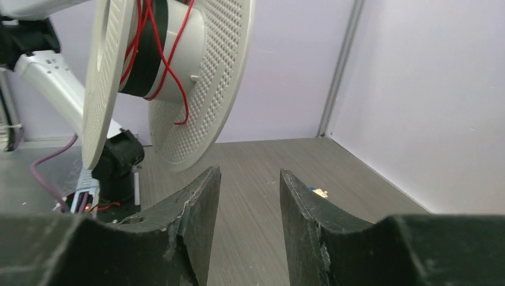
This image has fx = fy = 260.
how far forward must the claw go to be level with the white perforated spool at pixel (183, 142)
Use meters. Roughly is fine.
approximately 0.04m
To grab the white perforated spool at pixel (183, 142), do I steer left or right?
left
